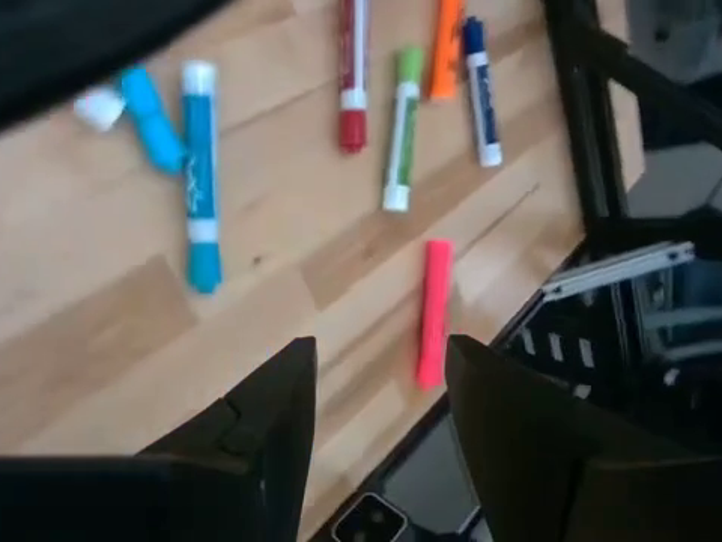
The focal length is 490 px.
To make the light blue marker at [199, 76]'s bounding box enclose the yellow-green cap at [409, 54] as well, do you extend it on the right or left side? right
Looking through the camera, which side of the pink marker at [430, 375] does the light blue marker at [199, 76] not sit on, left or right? right
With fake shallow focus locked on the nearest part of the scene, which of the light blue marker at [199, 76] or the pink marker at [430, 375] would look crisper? the light blue marker
